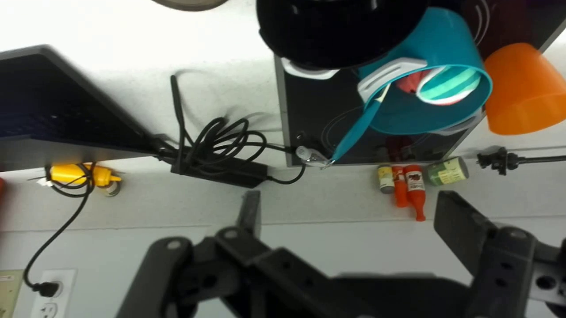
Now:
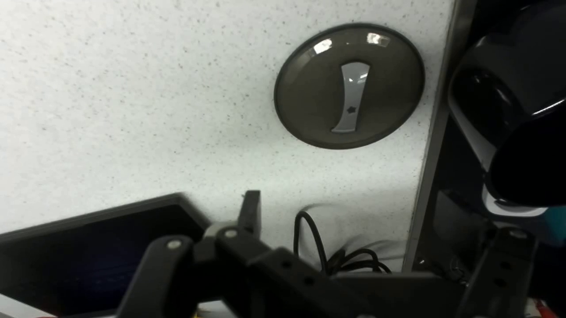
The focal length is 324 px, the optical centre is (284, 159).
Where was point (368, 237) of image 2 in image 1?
[245, 108]
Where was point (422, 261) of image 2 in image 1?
[298, 136]
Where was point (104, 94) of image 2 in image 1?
out of view
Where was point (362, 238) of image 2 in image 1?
[240, 108]
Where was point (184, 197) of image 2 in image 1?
[49, 49]
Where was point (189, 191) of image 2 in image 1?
[54, 43]
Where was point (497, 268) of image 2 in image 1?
on the gripper
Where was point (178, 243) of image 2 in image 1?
on the gripper
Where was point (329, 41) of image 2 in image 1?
out of view
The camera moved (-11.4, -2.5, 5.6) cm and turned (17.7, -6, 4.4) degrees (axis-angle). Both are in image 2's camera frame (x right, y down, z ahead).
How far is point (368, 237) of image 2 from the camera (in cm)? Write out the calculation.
Same point in image 1: (245, 108)
Lens distortion: small
Corrected for the turn = (245, 108) rotated by (-17.7, 6, -4.4) degrees = (279, 211)
Parallax in x = 279 - 368 = -89 px
Pixels from centre = 279 - 284 = -5 px
Depth = (focal length × move right - pixels from centre × move ahead) / parallax = (324 × (-11.4) - (-5) × 5.6) / (-89) = (-3693.6 - (-28)) / (-89) = -3665.6 / (-89) = 41.2 cm
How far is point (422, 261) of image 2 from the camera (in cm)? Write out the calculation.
Same point in image 1: (298, 136)
Lens distortion: small
Corrected for the turn = (298, 136) rotated by (-17.7, 6, -4.4) degrees = (335, 235)
Parallax in x = 335 - 422 = -87 px
Pixels from centre = 335 - 284 = 51 px
Depth = (focal length × move right - pixels from centre × move ahead) / parallax = (324 × (-11.4) - 51 × 5.6) / (-87) = (-3693.6 - 285.6) / (-87) = -3979.2 / (-87) = 45.7 cm
